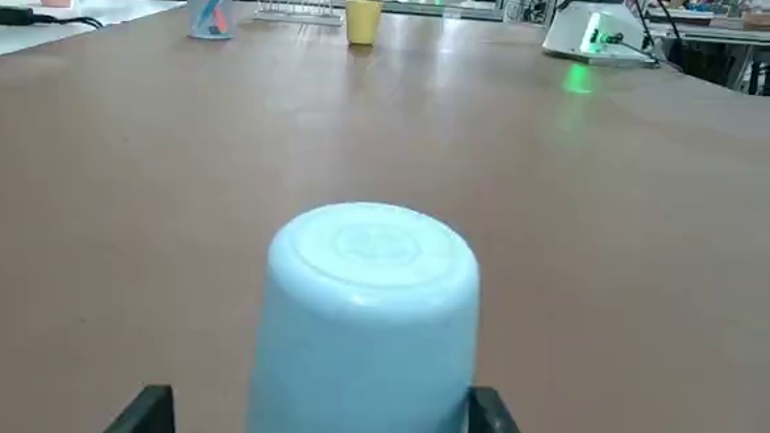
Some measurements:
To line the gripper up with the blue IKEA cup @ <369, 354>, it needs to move 1.3 cm right.
